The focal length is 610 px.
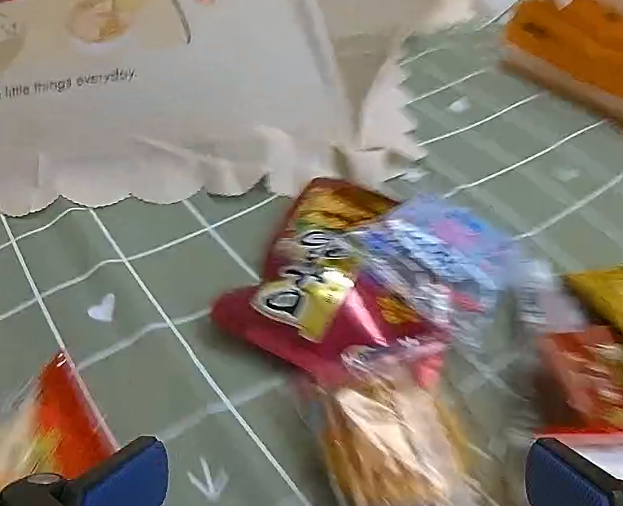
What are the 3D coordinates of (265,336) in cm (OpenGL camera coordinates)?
(-1.9, -3.4, -24.9)

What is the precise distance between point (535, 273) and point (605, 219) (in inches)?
3.19

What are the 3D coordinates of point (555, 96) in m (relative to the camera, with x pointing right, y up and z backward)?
(0.195, 0.129, -0.452)

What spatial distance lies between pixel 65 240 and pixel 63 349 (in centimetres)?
7.4

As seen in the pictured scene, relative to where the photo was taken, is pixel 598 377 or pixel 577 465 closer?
pixel 577 465

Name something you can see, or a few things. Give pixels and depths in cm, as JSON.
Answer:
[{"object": "cream food cover", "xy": [77, 19], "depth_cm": 31.9}]

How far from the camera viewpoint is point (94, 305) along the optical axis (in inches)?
10.65

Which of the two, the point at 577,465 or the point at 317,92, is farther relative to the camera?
the point at 317,92

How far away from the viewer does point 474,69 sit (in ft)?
1.56

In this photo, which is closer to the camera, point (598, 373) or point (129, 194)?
point (598, 373)

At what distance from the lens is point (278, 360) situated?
0.835 ft

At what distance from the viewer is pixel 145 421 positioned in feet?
0.74

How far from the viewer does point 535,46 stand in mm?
453

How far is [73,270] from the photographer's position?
286 millimetres

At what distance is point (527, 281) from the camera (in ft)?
0.96

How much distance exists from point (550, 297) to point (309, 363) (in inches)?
5.13

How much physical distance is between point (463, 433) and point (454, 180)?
0.597 ft

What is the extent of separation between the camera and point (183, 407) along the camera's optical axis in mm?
234
